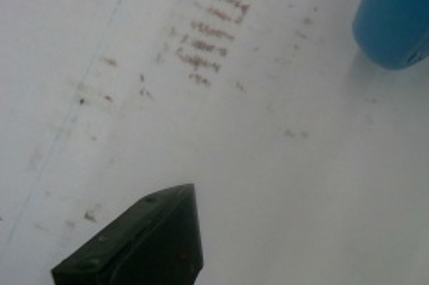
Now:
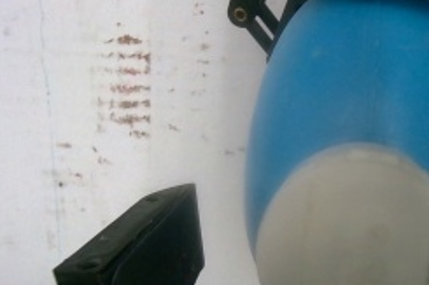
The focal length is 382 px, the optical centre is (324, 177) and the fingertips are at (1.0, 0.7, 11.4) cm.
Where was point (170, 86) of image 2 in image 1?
[256, 45]
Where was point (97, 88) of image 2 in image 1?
[176, 17]
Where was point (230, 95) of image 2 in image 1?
[314, 76]
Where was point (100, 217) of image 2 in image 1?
[110, 154]
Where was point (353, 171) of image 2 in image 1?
out of view
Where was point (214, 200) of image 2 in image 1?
[253, 178]
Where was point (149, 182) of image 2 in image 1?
[188, 134]
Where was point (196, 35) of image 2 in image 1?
[304, 7]
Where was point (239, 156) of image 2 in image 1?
[299, 140]
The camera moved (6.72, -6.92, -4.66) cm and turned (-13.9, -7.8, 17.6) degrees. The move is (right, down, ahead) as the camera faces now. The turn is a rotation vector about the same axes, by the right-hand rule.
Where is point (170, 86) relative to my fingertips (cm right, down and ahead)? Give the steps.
In image 1: (256, 45)
Lens distortion: small
Corrected for the turn = (256, 45) rotated by (13.9, 7.8, -17.6) degrees = (249, -42)
Parallax in y = -42 - 86 = -128 px
Pixels from centre = -42 - 177 = -219 px
Depth = (focal length · move down - pixels from centre · move ahead) / parallax = (382 · (-6.92) - (-219) · (-4.66)) / (-128) = (-2643.44 - 1020.54) / (-128) = -3663.98 / (-128) = 28.6 cm
Right of the camera = (x - centre x) · depth / focal length = (170 - 324) · 28.6 / 382 = -11.5 cm
Down from the camera = (y - centre y) · depth / focal length = (86 - 177) · 28.6 / 382 = -6.8 cm
Offset = (right, down, depth) - fingertips = (-11.5, -6.8, 28.6) - (1.0, 0.7, 11.4) = (-12.5, -7.5, 17.2) cm
Would the fingertips close on that exact spot? no
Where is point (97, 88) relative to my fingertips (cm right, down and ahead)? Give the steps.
In image 1: (176, 17)
Lens distortion: small
Corrected for the turn = (176, 17) rotated by (13.9, 7.8, -17.6) degrees = (160, -41)
Parallax in y = -41 - 88 = -129 px
Pixels from centre = -41 - 177 = -218 px
Depth = (focal length · move down - pixels from centre · move ahead) / parallax = (382 · (-6.92) - (-218) · (-4.66)) / (-129) = (-2643.44 - 1015.88) / (-129) = -3659.32 / (-129) = 28.4 cm
Right of the camera ≈ -17.1 cm
Down from the camera ≈ -6.7 cm
Offset = (right, down, depth) - fingertips = (-17.1, -6.7, 28.4) - (1.0, 0.7, 11.4) = (-18.1, -7.4, 17.0) cm
Would the fingertips close on that exact spot? no
